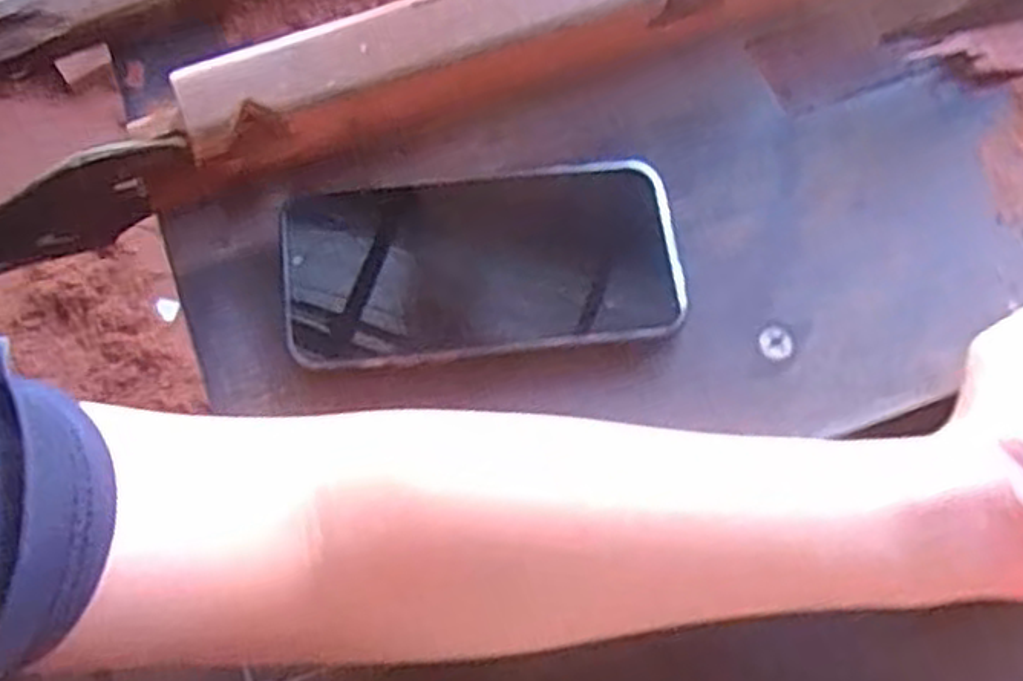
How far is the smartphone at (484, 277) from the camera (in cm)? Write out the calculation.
Opposite edges: (283, 289), (678, 248)
Physical span parallel to the image plane ~ 16.3 cm
Apparent span = sqrt((678 - 283)**2 + (289 - 248)**2) = 397 px
Focal length ~ 990 px
Distance from the camera = focal length * physical span / apparent span = 990 * 16.3 / 397 = 40.6 cm
